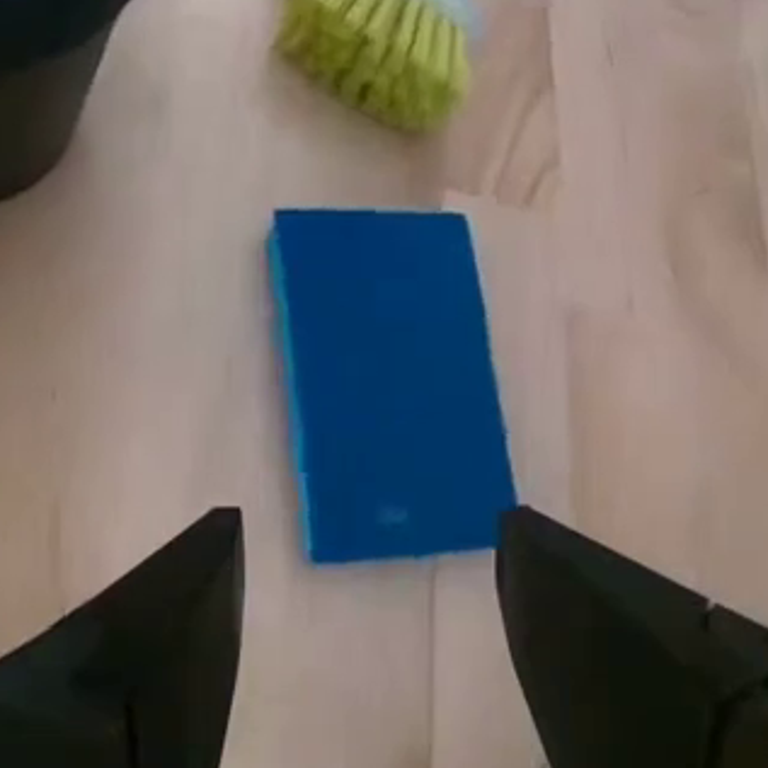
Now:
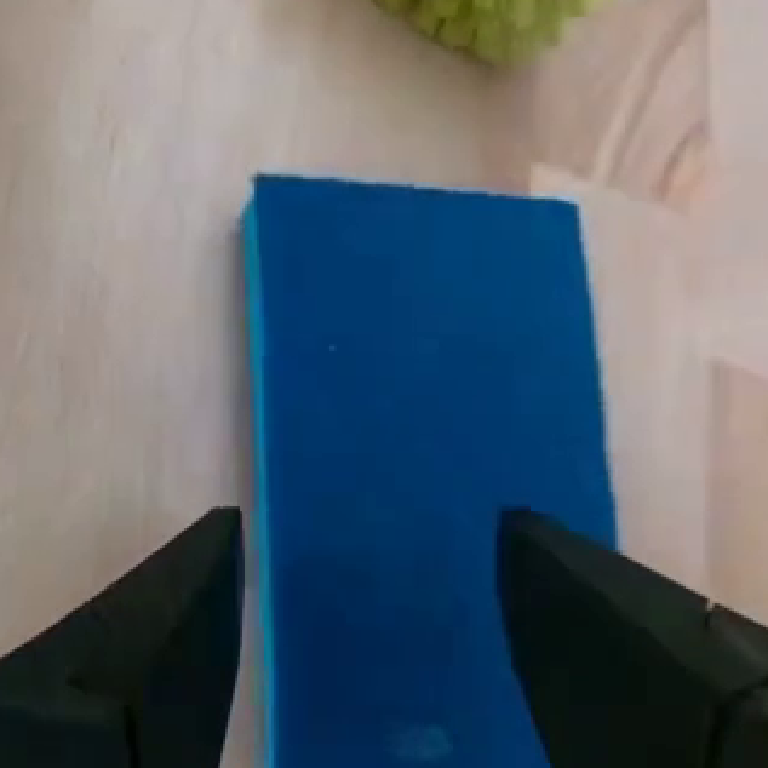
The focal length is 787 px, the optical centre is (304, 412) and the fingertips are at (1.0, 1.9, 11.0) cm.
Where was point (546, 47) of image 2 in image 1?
[445, 118]
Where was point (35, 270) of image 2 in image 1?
[152, 275]
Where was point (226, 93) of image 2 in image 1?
[251, 162]
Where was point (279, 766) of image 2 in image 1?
[313, 531]
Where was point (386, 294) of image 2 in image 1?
[356, 274]
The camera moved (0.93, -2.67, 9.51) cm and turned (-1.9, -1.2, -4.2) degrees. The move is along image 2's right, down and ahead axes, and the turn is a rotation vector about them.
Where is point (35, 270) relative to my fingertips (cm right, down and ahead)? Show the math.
In image 1: (152, 275)
Lens distortion: small
Without the rotation = (152, 275) rotated by (1.9, 1.2, 4.2) degrees = (179, 238)
Shift in x = 179 - 35 = 144 px
Pixels from centre = 179 - 304 = -125 px
Depth = (focal length · move right - pixels from centre · move ahead) / shift = (787 · 0.93 - (-125) · 9.51) / 144 = (731.91 - (-1188.75)) / 144 = 1920.66 / 144 = 13.3 cm
Right of the camera = (x - centre x) · depth / focal length = (35 - 304) · 13.3 / 787 = -4.5 cm
Down from the camera = (y - centre y) · depth / focal length = (270 - 412) · 13.3 / 787 = -2.4 cm
Offset = (right, down, depth) - fingertips = (-4.5, -2.4, 13.3) - (1.0, 1.9, 11.0) = (-5.5, -4.3, 2.3) cm
Between the fingers? no
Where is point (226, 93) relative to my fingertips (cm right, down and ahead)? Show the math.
In image 1: (251, 162)
Lens distortion: small
Without the rotation = (251, 162) rotated by (1.9, 1.2, 4.2) degrees = (287, 131)
Shift in x = 287 - 226 = 61 px
Pixels from centre = 287 - 304 = -17 px
Depth = (focal length · move right - pixels from centre · move ahead) / shift = (787 · 0.93 - (-17) · 9.51) / 61 = (731.91 - (-161.67)) / 61 = 893.58 / 61 = 14.6 cm
Right of the camera = (x - centre x) · depth / focal length = (226 - 304) · 14.6 / 787 = -1.4 cm
Down from the camera = (y - centre y) · depth / focal length = (93 - 412) · 14.6 / 787 = -5.9 cm
Offset = (right, down, depth) - fingertips = (-1.4, -5.9, 14.6) - (1.0, 1.9, 11.0) = (-2.4, -7.8, 3.6) cm
Between the fingers? no
